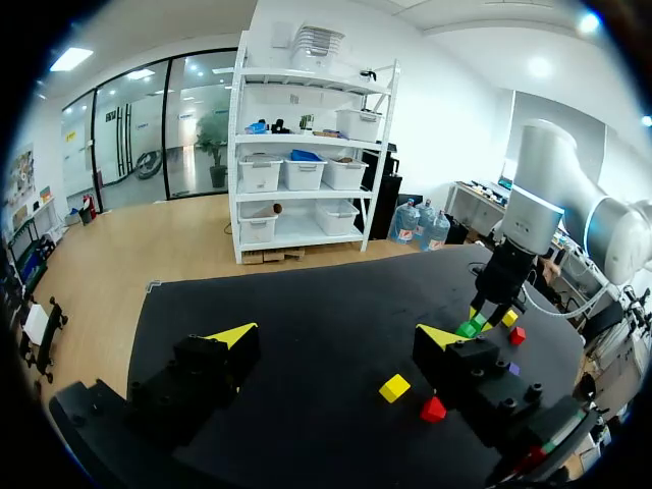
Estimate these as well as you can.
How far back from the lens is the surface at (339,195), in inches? Roughly 62.3 inches.
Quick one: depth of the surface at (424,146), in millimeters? Looks like 2148 millimeters.
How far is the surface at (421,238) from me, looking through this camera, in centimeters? 215.3 centimeters or so.
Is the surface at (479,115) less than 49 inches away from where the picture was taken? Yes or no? no
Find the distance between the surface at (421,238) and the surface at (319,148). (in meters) Roughly 1.372 meters.
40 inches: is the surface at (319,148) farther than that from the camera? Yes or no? yes
